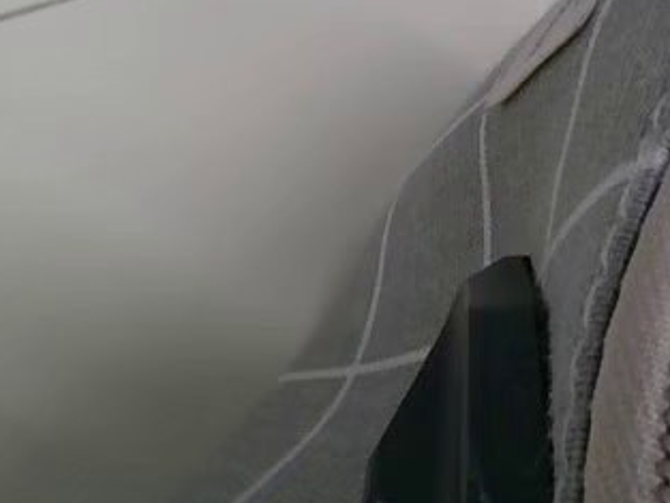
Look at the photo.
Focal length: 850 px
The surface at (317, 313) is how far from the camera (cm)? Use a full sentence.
In this image, the depth of the surface at (317, 313) is roughly 17.7 cm.
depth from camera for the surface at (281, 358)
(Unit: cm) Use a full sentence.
Looking through the camera, the surface at (281, 358) is about 16.7 cm away.
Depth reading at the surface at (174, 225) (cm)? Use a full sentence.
In this image, the depth of the surface at (174, 225) is roughly 19.1 cm.
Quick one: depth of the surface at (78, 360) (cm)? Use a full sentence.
The surface at (78, 360) is at a depth of 16.2 cm.
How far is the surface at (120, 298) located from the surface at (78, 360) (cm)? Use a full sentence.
As the crow flies, the surface at (120, 298) to the surface at (78, 360) is 1.7 cm.
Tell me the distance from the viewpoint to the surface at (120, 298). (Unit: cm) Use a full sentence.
Seen from the camera, the surface at (120, 298) lies at a depth of 17.5 cm.
